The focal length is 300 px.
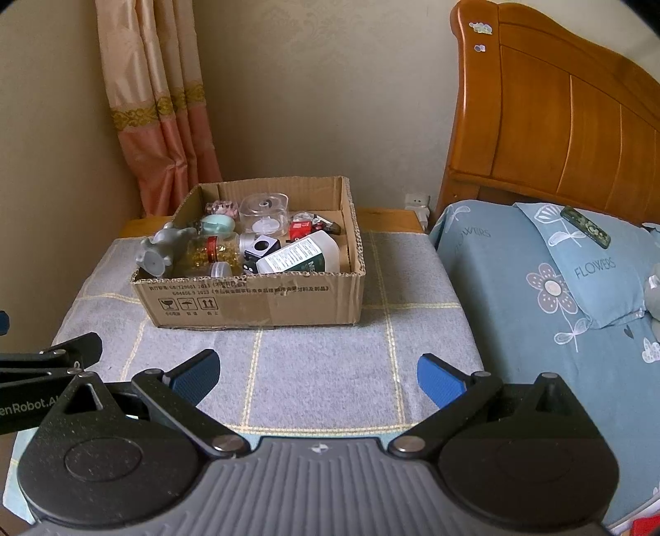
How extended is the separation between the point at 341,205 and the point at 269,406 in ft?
1.111

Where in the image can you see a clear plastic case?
(264, 212)

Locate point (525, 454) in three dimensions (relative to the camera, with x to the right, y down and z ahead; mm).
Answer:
(41, 35, 44)

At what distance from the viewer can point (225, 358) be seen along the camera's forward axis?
1.012ft

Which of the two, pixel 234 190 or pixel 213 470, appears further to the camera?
pixel 234 190

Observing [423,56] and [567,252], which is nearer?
[567,252]

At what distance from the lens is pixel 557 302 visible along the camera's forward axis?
492 millimetres

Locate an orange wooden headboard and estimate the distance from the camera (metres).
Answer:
(557,116), 0.572 metres

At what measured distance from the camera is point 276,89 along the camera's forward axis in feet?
2.538

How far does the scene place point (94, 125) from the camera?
530mm

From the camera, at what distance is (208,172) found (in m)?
0.777

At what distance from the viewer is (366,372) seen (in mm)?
298

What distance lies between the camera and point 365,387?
0.936 feet

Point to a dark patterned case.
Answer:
(586, 227)

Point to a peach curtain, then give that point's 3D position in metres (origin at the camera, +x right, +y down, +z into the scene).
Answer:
(157,107), at (-0.365, -0.393, 0.542)

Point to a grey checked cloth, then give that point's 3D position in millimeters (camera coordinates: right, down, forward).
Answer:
[322,371], at (3, 89, 299)

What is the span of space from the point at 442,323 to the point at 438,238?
559 mm

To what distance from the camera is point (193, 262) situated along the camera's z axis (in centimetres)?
38.0

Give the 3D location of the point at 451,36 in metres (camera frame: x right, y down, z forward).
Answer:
(0.378, -0.706, 0.610)

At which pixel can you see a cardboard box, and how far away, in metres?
[256,303], 0.307 metres

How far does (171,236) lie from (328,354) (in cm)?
23.7

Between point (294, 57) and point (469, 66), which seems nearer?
point (469, 66)

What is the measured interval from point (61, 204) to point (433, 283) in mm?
739
